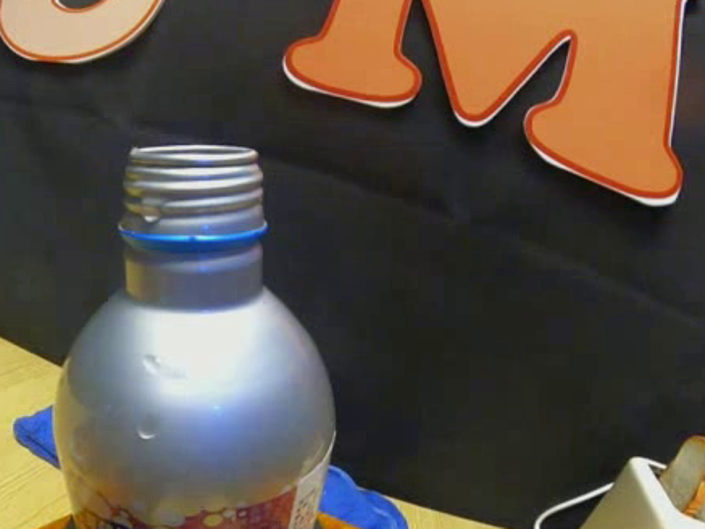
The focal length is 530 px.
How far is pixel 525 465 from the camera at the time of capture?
37.3 centimetres

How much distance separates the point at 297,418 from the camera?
0.296ft

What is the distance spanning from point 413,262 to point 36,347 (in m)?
0.357

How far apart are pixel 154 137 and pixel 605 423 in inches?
17.05

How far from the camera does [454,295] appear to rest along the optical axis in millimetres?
356

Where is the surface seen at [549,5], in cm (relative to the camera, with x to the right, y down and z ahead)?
(16.1, -20.9, 31.5)

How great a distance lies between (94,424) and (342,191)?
0.960 feet

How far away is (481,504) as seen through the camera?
0.385 meters

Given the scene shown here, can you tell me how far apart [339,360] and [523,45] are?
0.290 m

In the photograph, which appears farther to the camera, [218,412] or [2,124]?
[2,124]

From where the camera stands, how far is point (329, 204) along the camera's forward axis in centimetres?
35.7

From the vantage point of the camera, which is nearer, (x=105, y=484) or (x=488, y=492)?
(x=105, y=484)

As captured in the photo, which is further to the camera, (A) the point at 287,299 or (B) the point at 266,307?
(A) the point at 287,299

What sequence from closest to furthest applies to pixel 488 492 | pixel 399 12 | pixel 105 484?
pixel 105 484 < pixel 399 12 < pixel 488 492

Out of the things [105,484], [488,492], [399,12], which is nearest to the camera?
[105,484]

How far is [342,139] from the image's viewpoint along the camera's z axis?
1.138 ft

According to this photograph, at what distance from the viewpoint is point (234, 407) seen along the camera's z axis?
0.082 metres

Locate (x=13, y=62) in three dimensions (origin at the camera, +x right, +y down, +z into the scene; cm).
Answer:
(-30.7, -23.7, 38.6)

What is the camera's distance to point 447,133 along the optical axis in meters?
0.336

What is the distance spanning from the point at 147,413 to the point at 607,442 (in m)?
0.393

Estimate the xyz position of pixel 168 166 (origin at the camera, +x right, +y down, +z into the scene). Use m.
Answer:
(-0.030, -0.019, 0.082)

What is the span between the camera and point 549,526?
1.259 ft

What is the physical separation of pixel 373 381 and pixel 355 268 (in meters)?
0.096
